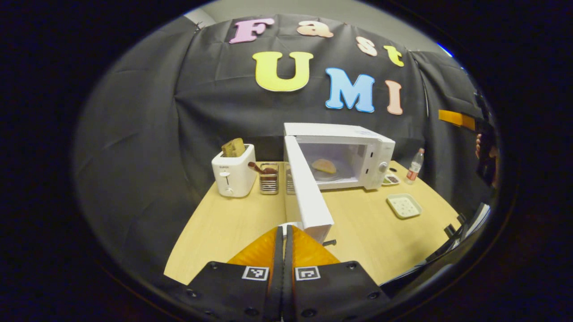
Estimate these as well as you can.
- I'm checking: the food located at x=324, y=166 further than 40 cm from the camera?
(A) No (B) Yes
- B
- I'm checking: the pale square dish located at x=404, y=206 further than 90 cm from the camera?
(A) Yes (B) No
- B
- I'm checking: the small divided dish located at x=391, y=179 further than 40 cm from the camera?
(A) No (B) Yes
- B
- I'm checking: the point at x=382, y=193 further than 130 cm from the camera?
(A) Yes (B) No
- B
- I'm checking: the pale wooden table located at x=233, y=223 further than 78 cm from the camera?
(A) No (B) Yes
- A
